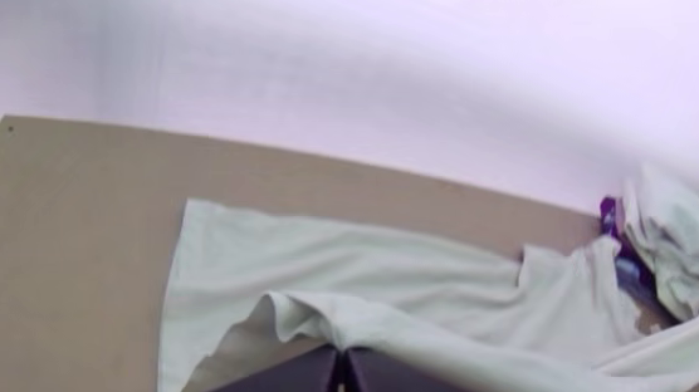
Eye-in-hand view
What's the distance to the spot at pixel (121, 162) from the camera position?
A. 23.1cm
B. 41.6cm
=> B
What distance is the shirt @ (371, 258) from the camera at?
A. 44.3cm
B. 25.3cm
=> A
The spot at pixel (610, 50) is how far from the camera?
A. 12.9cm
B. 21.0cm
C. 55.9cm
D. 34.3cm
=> C
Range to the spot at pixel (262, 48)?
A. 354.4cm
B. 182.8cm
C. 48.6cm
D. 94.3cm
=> C
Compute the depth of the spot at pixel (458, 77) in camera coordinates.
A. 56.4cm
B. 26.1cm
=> A
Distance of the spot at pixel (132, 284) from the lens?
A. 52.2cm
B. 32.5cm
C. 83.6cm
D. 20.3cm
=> B
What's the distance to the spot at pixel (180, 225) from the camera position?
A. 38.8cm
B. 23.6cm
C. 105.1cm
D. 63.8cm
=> A
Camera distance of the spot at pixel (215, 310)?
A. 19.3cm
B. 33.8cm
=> B
